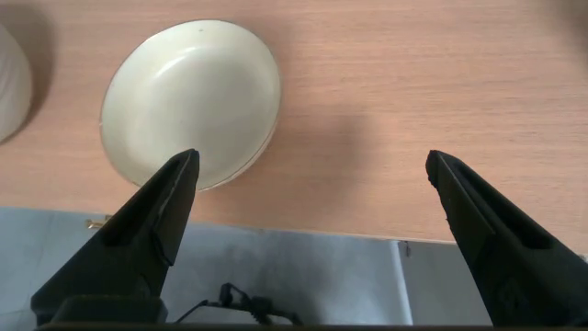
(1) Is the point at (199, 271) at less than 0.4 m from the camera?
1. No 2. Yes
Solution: 1
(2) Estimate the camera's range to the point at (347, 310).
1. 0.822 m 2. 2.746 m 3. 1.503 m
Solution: 1
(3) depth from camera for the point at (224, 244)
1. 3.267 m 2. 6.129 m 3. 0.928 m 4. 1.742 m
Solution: 3
